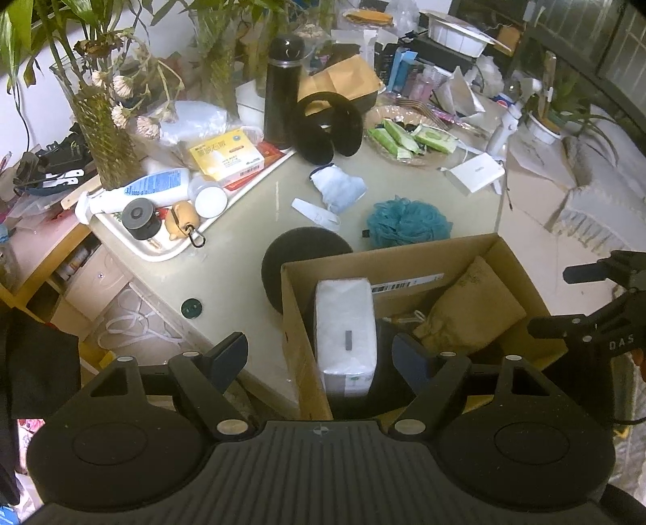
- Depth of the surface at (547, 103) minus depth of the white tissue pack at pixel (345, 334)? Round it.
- approximately 18 centimeters
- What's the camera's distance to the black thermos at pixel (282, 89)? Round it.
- approximately 45 centimeters
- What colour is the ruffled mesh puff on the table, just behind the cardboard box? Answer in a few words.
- Teal blue
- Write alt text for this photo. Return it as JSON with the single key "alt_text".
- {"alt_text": "A black gripper in front of an open cardboard box beside a cluttered table with bottles, plants in glass vases and assorted household items."}
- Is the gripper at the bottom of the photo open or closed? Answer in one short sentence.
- The gripper is open.
